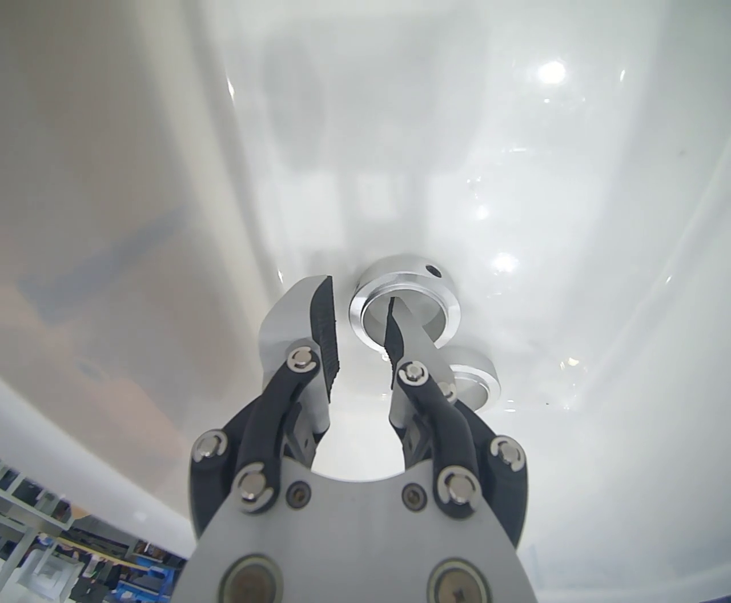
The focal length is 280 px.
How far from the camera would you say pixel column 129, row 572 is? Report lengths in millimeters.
The distance from the camera to pixel column 129, row 572 is 2988 millimeters.

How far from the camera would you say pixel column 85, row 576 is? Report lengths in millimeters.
The distance from the camera to pixel column 85, row 576 is 2319 millimeters.

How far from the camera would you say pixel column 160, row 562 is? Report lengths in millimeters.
The distance from the camera to pixel column 160, row 562 is 2632 millimeters.

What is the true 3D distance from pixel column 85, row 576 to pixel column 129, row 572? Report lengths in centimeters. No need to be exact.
The straight-line distance between pixel column 85, row 576 and pixel column 129, row 572 is 89 centimeters.

